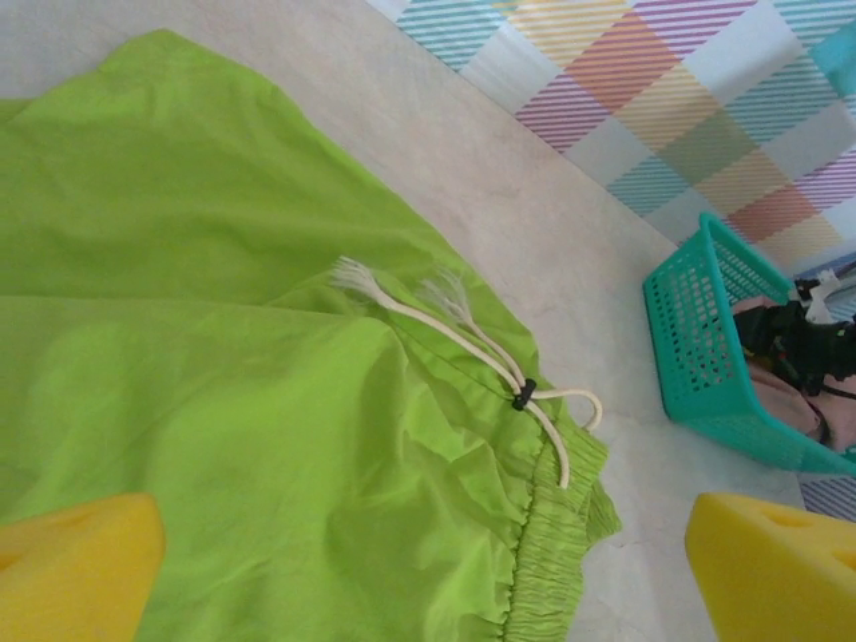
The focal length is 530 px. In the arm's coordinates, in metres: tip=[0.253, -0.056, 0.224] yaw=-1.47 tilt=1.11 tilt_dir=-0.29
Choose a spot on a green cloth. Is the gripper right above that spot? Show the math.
Green cloth: at (352, 484)
Where the gripper would land: (138, 584)
Gap right in the image ≈ 0.082 m
Gap up in the image ≈ 0.048 m
Image right, in the arm's axes = (cos(yaw), sin(yaw)) = (cos(-1.47), sin(-1.47)) = (0.101, -0.995)
Image up, in the arm's axes = (-sin(yaw), cos(yaw)) = (0.995, 0.101)
Move = gap right × image right + gap up × image up = 0.082 × (0.101, -0.995) + 0.048 × (0.995, 0.101) = (0.056, -0.077) m
Target = tip + move = (0.253, -0.056) + (0.056, -0.077) = (0.309, -0.133) m
Distance to move = √(0.056² + (-0.077)²) = 0.095 m
Lined up (within 0.02 m)? 0.095 ≥ 0.02, so no
